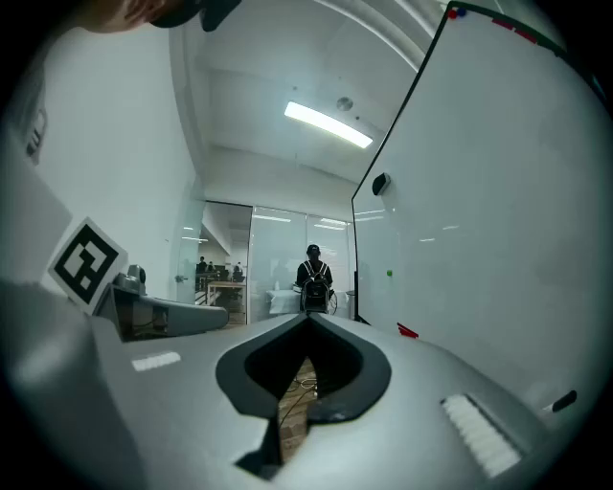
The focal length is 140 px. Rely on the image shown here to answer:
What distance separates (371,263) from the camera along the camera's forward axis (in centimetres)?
78.9

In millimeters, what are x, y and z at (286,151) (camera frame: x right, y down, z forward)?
(-421, -1821, 2542)

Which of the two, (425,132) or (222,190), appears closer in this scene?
(425,132)

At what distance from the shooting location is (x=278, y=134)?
7.034 ft

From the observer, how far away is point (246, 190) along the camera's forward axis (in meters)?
2.573

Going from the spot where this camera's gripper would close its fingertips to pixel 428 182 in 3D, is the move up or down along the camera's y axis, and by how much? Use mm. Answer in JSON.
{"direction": "up", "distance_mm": 242}

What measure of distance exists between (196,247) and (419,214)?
2.820 m

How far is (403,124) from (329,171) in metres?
2.946

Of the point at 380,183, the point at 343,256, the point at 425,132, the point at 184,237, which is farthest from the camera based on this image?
the point at 343,256

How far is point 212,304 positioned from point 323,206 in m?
2.969

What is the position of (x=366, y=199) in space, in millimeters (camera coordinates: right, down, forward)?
(358, -278, 839)

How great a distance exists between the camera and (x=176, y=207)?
1.379 meters

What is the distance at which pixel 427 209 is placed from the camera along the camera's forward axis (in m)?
0.364

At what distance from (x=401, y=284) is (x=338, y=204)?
9.920 feet

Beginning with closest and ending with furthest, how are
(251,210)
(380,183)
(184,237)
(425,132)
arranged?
(425,132), (380,183), (184,237), (251,210)

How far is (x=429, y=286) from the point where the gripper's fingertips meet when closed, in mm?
451

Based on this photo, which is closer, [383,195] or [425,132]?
[425,132]

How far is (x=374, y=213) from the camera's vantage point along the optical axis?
74.6 centimetres

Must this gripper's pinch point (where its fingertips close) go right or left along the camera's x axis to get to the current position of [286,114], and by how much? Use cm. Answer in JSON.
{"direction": "left", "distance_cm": 23.9}

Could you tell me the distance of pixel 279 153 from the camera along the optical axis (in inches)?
101.95

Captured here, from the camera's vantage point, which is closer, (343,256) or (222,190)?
(222,190)

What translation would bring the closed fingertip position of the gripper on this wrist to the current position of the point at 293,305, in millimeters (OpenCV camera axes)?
(-219, 889, 2005)

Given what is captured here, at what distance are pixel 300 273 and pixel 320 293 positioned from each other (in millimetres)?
420

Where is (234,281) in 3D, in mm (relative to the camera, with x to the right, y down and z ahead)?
(-1337, 677, 2402)

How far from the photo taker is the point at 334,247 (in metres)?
3.105

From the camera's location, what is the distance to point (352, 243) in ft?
10.790

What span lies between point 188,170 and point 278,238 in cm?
183.0
